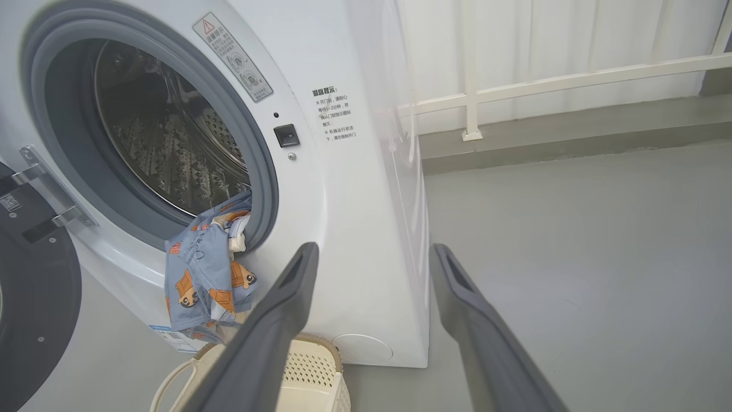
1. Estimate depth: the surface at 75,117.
Approx. 14.4 in
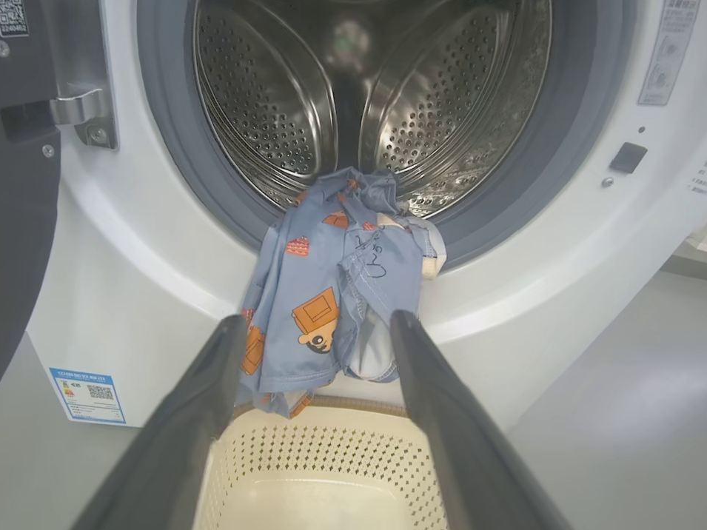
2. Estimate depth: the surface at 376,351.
Approx. 12.3 in
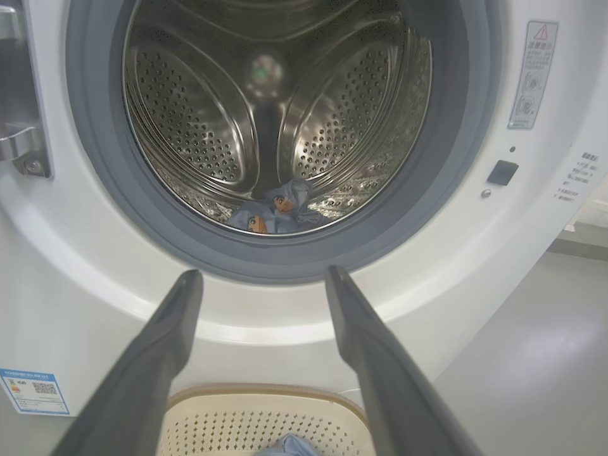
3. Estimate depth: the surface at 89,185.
Approx. 9.5 in
